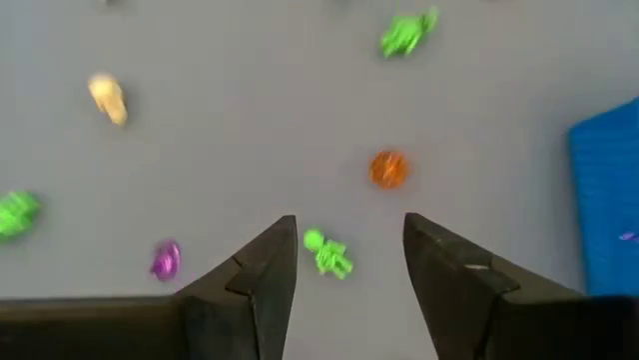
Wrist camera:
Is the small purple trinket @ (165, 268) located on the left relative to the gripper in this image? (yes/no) yes
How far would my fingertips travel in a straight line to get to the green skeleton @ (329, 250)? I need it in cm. 9.5 cm.
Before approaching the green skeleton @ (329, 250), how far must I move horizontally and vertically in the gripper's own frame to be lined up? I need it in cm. Move the gripper 0.4 cm left and 5.6 cm down.
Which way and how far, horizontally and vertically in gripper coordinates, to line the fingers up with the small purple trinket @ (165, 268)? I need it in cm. You'd move 10.5 cm left and 6.5 cm down.
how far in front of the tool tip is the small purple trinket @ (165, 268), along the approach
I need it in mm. That'd be 70 mm.
